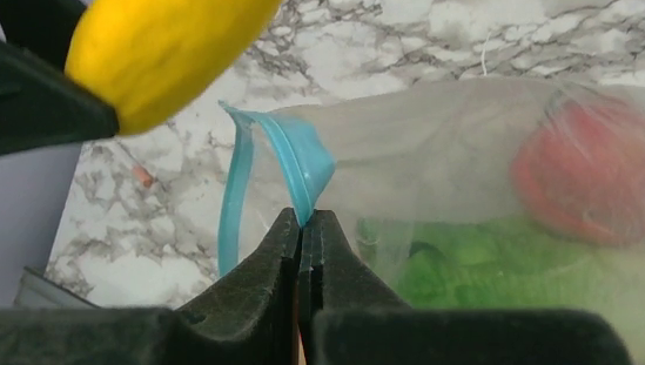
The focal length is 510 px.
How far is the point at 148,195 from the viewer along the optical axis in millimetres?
587

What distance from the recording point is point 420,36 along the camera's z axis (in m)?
0.421

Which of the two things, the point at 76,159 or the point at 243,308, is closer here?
the point at 243,308

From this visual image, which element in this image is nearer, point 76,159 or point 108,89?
point 108,89

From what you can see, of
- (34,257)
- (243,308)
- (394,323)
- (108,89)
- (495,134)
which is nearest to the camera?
(394,323)

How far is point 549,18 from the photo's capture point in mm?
362

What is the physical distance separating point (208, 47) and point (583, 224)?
0.254 meters

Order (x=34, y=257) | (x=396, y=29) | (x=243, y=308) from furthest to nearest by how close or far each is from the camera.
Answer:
1. (x=34, y=257)
2. (x=396, y=29)
3. (x=243, y=308)

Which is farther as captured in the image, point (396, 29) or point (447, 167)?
point (396, 29)

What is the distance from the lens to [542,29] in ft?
1.192

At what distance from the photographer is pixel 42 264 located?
0.720 meters

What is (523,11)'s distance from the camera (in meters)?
0.374

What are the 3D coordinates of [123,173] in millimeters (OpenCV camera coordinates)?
(-241, -12, 622)

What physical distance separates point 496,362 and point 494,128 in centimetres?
35.9

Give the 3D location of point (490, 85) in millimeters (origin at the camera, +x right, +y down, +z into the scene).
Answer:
(127, -74, 378)

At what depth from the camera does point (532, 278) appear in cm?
32.1

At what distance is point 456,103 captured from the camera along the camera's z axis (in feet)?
1.278

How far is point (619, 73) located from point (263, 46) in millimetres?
333

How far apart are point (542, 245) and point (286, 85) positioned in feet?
0.925

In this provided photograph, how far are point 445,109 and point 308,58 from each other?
158 mm

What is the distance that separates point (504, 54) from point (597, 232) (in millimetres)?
147

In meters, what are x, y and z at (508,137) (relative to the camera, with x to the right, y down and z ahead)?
(0.133, -0.032, 0.361)

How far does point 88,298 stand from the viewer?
61.2cm
